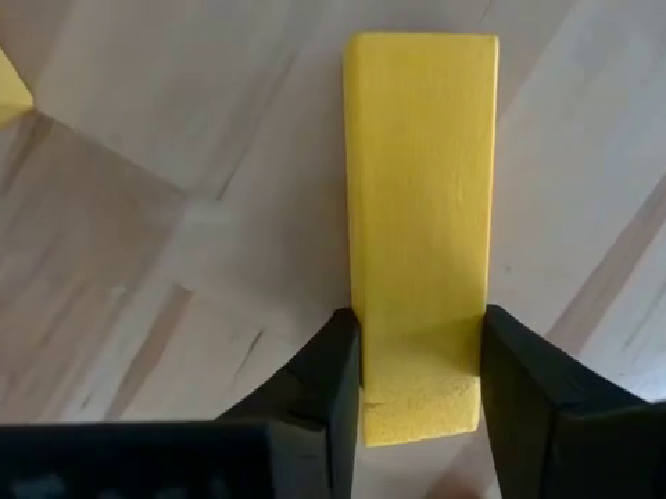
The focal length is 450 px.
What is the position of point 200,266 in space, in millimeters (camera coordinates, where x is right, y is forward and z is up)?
(-32, 113, -4)

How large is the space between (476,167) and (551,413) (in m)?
0.049

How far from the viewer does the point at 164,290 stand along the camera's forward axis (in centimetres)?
11.4

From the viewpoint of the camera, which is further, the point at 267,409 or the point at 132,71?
the point at 132,71

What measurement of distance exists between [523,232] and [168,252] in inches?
3.46

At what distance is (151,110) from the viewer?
10.3cm

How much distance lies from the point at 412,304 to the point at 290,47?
0.203 feet

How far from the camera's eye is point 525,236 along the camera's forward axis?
11.1cm

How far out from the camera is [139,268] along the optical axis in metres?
0.113

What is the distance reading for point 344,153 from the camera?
0.105 meters

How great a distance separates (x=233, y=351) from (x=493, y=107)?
8.5cm

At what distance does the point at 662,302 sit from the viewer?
0.116m

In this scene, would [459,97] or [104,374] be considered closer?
[459,97]

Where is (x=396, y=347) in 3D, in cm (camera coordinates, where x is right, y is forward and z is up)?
(1.4, 9.7, -2.1)

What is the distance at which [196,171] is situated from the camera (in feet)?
0.349

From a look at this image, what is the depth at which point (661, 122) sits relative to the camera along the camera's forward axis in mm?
103

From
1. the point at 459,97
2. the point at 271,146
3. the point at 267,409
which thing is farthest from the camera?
the point at 271,146

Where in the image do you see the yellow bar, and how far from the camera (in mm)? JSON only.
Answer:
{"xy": [421, 208], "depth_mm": 90}
